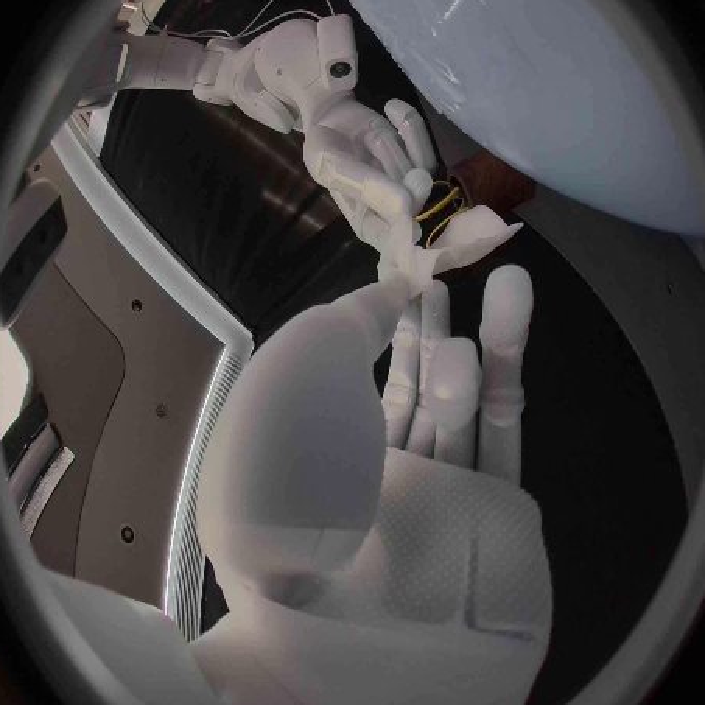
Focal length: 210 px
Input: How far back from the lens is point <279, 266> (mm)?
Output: 1318 mm
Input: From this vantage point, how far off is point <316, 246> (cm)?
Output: 123.7 cm
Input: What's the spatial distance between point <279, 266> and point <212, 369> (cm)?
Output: 74.5 cm
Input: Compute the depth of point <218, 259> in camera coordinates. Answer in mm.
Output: 1230 mm
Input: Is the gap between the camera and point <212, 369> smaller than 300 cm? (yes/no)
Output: yes
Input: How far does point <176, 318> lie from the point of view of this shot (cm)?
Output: 112.4 cm
